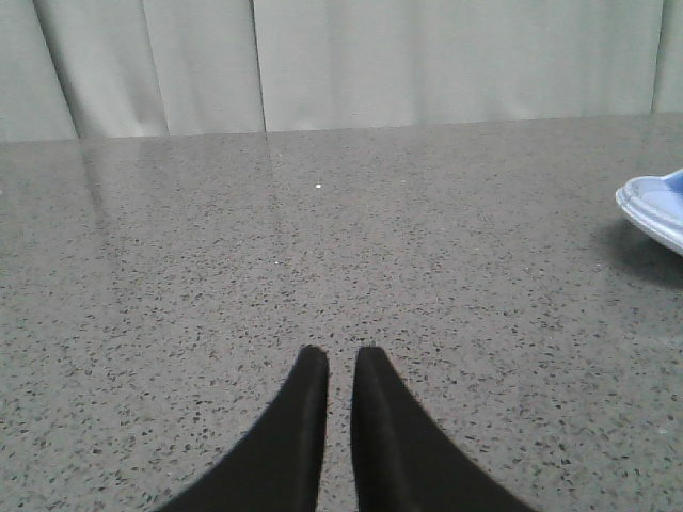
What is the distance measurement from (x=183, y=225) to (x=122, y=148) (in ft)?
0.864

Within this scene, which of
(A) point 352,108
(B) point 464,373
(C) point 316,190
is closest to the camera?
(B) point 464,373

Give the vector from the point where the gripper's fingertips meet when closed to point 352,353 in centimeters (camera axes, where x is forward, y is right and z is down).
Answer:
(13.0, 0.5, 2.3)

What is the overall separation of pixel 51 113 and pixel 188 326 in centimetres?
49.0

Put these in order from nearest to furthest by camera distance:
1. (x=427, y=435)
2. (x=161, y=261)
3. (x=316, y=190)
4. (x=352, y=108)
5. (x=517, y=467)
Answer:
1. (x=427, y=435)
2. (x=517, y=467)
3. (x=161, y=261)
4. (x=316, y=190)
5. (x=352, y=108)

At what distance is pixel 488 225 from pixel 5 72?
1.889ft

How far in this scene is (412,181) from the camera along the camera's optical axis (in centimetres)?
44.8

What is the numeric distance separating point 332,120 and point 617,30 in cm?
31.4

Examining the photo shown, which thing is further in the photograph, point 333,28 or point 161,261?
point 333,28

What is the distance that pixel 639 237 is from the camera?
33.2cm

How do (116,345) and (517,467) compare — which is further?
(116,345)

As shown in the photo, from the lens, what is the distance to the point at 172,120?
63.6 centimetres

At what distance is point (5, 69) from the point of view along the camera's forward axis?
609 mm

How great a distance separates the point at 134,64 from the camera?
614 mm

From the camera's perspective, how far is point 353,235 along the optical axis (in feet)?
1.186

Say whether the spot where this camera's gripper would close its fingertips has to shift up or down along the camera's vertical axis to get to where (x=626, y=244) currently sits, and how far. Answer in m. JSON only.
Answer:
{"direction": "up", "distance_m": 0.027}

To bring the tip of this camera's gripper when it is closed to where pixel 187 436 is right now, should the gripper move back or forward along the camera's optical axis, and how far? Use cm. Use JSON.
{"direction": "forward", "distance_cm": 9.2}

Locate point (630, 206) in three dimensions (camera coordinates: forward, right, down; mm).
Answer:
(287, 155, -15)

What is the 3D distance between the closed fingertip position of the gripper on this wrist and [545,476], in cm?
10.8

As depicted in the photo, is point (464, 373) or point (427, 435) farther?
point (464, 373)

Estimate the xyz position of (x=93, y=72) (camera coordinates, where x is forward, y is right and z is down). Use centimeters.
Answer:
(62.2, -29.1, -19.1)

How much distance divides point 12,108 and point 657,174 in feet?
2.238

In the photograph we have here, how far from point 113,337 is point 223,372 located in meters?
0.070

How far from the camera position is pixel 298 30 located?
1.899 ft

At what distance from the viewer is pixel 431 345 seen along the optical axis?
249mm

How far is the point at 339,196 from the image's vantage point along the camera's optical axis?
1.406 ft

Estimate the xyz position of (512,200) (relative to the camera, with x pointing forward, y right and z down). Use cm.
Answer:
(39.9, 12.9, -2.6)
